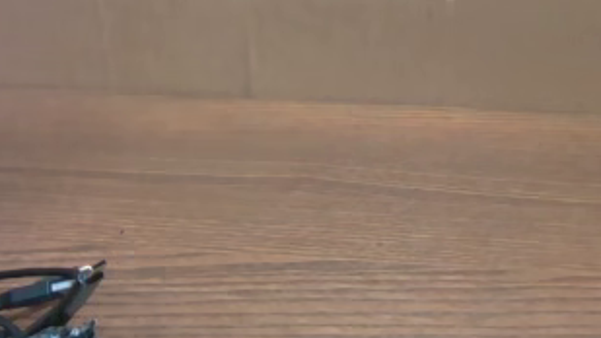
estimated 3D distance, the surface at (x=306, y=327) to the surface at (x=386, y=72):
32.4 centimeters.
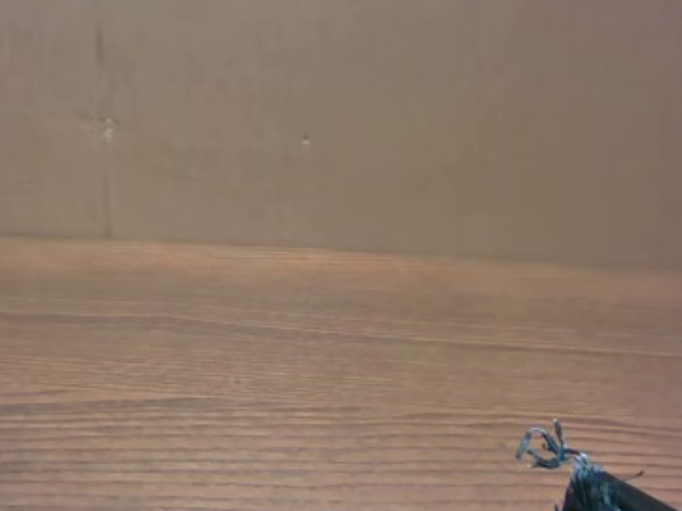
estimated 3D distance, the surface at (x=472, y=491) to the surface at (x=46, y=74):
50.5 centimeters.
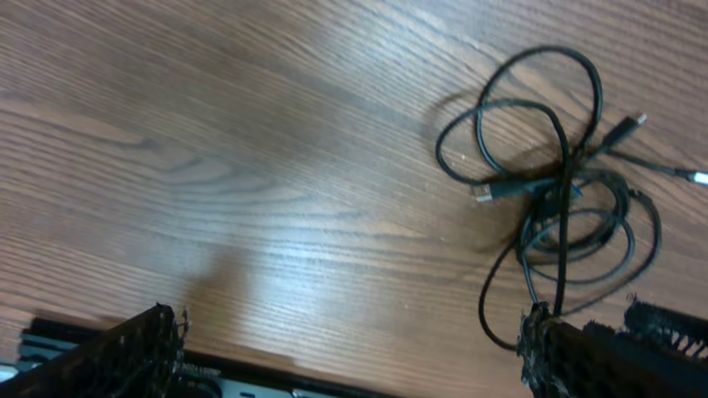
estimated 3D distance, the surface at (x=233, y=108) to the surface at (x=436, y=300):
26.5 centimeters.
